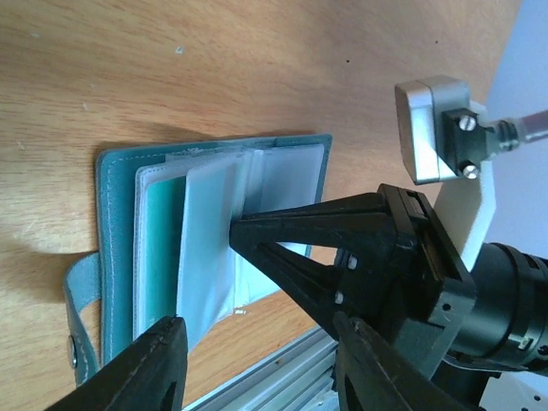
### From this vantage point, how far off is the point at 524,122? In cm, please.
Approx. 13.7 centimeters.

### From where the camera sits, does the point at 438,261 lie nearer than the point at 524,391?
Yes.

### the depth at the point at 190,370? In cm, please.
Approx. 21.9 centimeters.

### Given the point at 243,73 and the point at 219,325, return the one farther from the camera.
The point at 219,325.

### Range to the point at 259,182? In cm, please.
Approx. 19.9 centimeters.

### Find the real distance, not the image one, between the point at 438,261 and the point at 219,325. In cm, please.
Approx. 13.5 centimeters.

